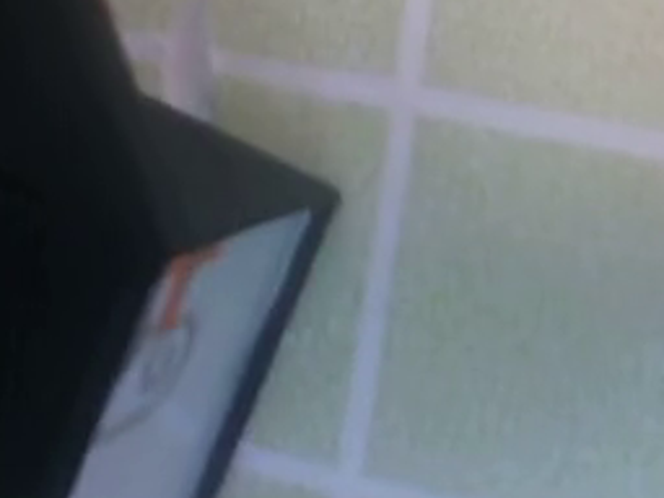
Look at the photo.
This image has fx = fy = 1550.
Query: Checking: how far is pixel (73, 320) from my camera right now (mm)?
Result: 125
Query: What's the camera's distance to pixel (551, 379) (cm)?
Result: 15
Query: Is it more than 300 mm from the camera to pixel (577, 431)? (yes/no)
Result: No
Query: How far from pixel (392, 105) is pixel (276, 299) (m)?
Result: 0.02
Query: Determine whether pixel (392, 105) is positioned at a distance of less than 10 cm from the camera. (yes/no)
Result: No
